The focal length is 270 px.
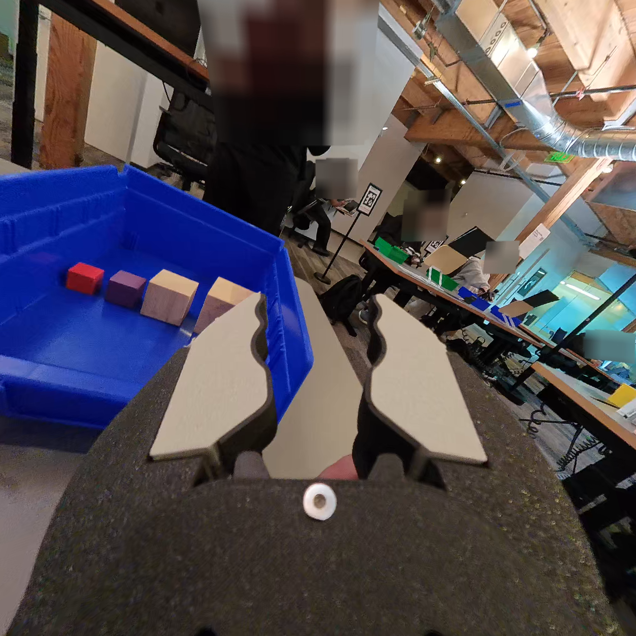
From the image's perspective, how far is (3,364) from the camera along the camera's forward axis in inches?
5.18

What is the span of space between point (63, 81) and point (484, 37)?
342.4 centimetres

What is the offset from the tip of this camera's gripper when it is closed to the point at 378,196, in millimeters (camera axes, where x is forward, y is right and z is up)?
(2826, 668, 1337)

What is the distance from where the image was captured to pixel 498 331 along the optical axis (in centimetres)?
285.3

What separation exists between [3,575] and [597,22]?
4.458 metres

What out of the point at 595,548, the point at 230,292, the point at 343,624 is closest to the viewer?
the point at 343,624

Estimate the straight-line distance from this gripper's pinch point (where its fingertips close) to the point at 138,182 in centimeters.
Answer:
33.0

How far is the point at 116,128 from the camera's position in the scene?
296.2 cm

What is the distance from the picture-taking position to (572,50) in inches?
99.08

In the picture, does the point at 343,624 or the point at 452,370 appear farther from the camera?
the point at 452,370

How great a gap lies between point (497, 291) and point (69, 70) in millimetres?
4640

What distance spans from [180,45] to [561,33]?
11.053 ft

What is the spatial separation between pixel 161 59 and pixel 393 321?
1.737 m

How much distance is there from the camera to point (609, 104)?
9.495 feet

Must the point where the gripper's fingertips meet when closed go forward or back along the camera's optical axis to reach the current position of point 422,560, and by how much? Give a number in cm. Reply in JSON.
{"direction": "back", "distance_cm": 10.1}

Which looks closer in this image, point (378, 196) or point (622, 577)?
point (622, 577)

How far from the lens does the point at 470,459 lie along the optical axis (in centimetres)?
6.0

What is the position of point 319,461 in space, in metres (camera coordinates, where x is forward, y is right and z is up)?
(0.240, 0.001, -0.129)

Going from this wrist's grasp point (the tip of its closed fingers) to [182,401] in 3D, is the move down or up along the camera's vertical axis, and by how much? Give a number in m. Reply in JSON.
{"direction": "down", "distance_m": 0.033}

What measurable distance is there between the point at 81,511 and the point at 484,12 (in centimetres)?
384.6

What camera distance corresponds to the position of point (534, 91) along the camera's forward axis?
2802 millimetres

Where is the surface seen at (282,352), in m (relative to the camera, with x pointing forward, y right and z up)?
(0.218, -0.029, -0.028)

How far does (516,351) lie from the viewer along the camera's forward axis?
3441 mm

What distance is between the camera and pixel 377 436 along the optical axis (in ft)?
0.234

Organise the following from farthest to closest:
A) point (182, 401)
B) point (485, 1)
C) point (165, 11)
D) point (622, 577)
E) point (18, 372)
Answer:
point (485, 1), point (622, 577), point (165, 11), point (18, 372), point (182, 401)

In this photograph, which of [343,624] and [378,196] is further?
[378,196]

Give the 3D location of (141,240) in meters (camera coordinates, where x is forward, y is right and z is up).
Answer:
(0.363, -0.240, 0.106)
